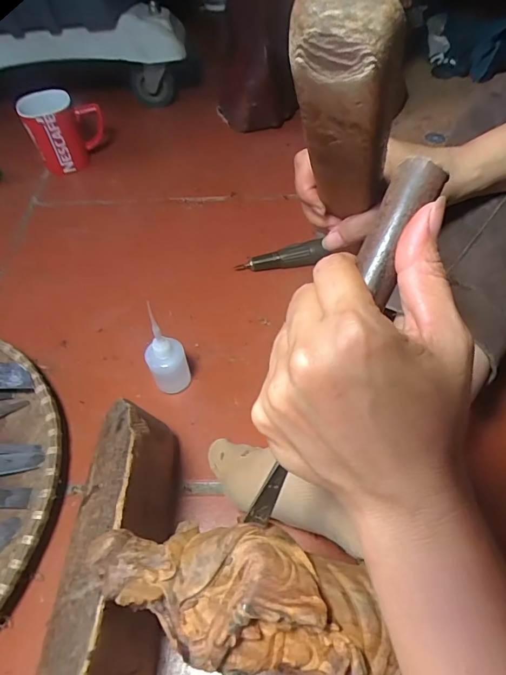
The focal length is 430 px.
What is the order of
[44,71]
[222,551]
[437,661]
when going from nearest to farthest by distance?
[437,661] → [222,551] → [44,71]

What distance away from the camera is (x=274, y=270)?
0.53 m

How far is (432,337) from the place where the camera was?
171 mm

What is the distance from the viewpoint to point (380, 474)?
16.9cm

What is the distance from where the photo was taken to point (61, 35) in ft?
2.19

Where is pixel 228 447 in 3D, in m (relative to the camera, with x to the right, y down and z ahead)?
(-0.021, 0.096, 0.379)

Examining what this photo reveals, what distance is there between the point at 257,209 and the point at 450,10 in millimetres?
639

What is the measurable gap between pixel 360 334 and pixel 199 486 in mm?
285

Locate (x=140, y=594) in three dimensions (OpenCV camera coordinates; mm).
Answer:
(-55, 125, 210)

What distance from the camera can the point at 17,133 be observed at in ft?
2.58

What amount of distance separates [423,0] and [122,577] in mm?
975

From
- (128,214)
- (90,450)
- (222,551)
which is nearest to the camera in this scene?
(222,551)

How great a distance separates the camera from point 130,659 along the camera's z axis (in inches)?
10.11

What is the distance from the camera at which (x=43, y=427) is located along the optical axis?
0.40 m

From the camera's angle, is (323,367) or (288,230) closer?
(323,367)

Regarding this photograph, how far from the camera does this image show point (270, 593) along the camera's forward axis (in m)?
0.19

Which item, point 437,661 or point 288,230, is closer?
point 437,661

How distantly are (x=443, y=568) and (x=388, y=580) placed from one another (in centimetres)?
2.2

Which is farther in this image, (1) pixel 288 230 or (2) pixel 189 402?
(1) pixel 288 230

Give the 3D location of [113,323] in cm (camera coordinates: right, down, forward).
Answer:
(-16.0, -1.6, 49.5)

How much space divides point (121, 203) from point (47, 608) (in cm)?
51.4

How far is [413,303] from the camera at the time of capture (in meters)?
0.18

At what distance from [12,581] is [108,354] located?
223 mm
